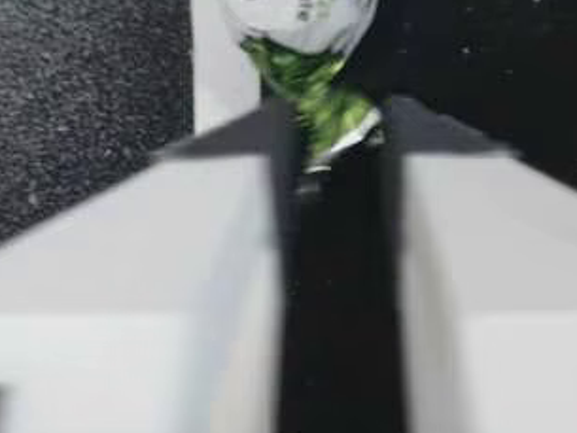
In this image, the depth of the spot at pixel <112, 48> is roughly 15.9 centimetres.
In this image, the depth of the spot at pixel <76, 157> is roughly 16.2 centimetres.
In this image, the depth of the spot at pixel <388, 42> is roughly 15.8 centimetres.
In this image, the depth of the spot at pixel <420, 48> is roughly 15.8 centimetres.
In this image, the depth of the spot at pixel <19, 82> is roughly 16.1 centimetres.
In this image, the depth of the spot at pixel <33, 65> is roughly 16.0 centimetres.
